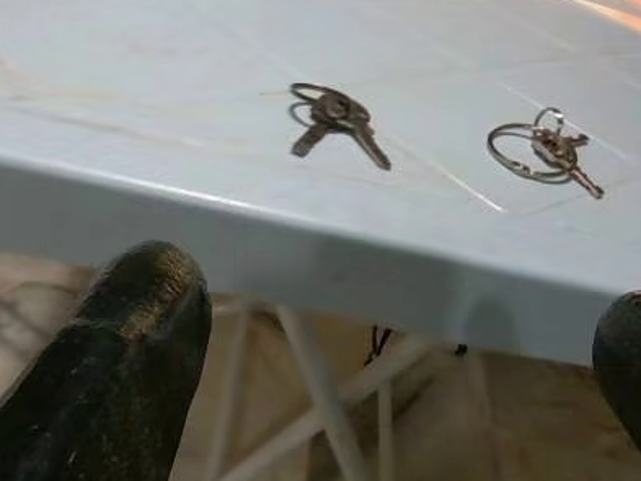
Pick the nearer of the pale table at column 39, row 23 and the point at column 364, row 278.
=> the point at column 364, row 278
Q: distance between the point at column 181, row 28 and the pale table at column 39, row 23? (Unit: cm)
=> 6.1 centimetres
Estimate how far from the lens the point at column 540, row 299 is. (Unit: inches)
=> 9.4 inches
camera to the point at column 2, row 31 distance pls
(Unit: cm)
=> 27.8 centimetres
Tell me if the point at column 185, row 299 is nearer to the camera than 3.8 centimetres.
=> no
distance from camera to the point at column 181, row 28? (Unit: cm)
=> 31.7 centimetres
